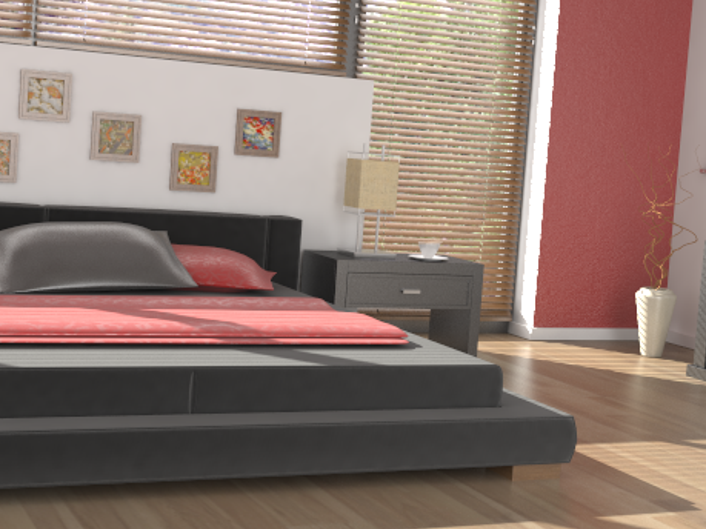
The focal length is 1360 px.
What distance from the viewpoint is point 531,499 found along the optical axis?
3674mm

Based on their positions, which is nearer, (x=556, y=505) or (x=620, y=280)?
(x=556, y=505)

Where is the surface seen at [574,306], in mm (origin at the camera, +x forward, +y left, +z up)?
(6854, -1123, -215)

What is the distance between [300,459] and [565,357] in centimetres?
291

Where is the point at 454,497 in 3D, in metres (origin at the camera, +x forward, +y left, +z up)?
(3.64, -0.27, -0.62)

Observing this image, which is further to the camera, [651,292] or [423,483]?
[651,292]

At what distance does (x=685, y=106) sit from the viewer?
696 centimetres

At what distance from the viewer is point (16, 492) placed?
3446 millimetres

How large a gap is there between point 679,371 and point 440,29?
2.02 metres

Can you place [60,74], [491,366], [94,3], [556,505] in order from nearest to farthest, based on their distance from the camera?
1. [556,505]
2. [491,366]
3. [60,74]
4. [94,3]

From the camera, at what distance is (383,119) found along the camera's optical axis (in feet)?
21.6

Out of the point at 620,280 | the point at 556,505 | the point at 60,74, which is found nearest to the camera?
the point at 556,505

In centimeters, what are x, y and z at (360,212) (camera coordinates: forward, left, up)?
(600, -4, 23)

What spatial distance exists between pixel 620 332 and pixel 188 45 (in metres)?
2.63

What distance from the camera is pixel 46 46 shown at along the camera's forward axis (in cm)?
591

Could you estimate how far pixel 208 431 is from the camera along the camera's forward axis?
347 centimetres

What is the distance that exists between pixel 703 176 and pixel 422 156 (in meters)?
1.45

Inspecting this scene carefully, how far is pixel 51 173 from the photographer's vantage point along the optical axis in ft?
18.7

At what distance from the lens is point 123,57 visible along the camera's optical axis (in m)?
5.74

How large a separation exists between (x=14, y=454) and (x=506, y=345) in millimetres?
3582

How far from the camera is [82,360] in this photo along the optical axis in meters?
3.59

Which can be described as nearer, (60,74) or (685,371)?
(60,74)

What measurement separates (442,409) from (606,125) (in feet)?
10.9
